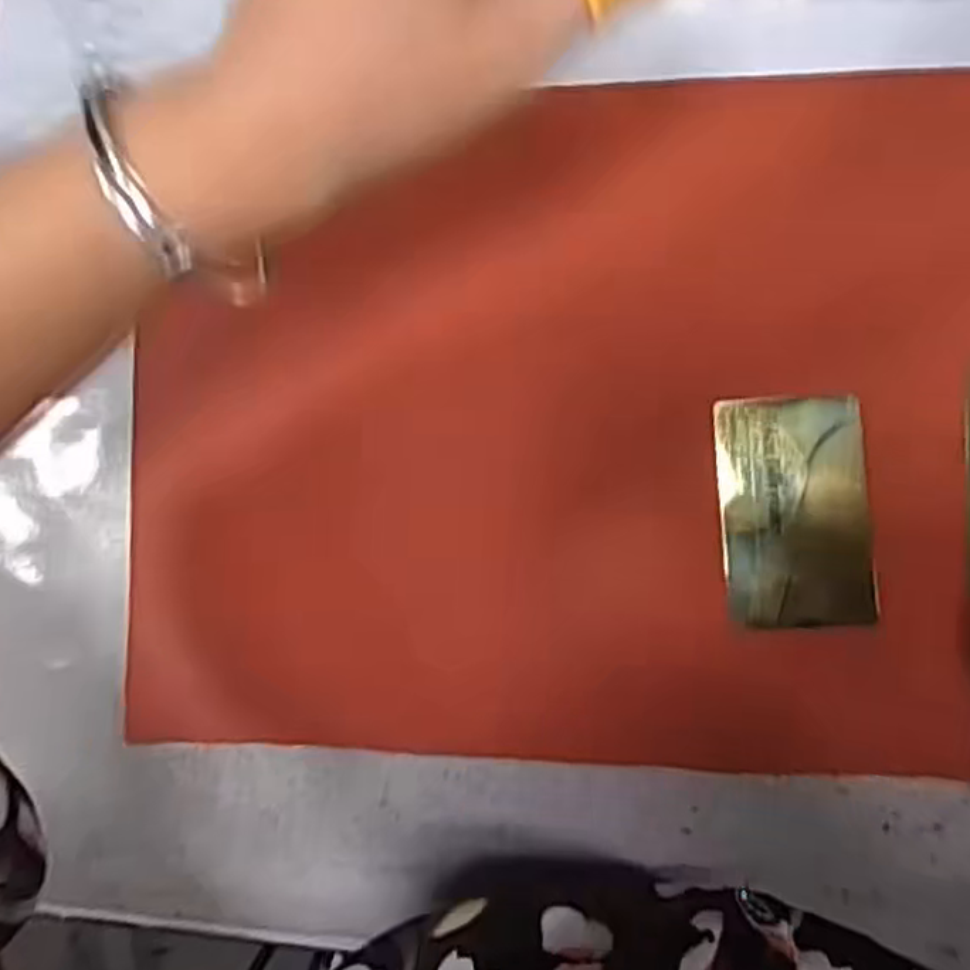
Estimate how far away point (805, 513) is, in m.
0.34
